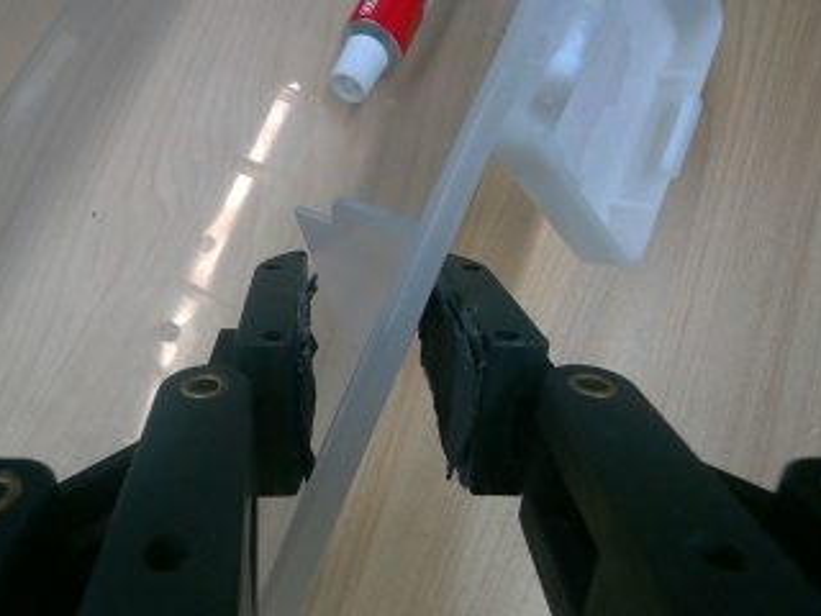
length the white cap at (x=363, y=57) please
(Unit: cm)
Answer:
2.0 centimetres
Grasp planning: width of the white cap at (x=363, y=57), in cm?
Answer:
1.4 centimetres
